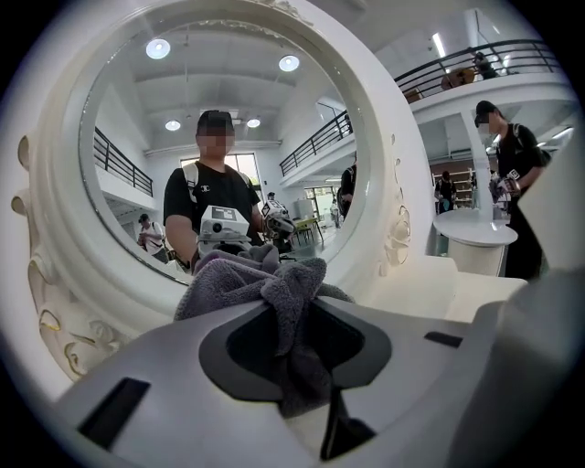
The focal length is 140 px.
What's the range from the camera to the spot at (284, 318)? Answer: ~0.088 meters
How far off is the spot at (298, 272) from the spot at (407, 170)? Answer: ~0.377 meters
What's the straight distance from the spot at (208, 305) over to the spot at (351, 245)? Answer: ~0.183 meters
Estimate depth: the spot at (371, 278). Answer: ~0.209 meters
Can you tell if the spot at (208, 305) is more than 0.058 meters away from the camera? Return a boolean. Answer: true
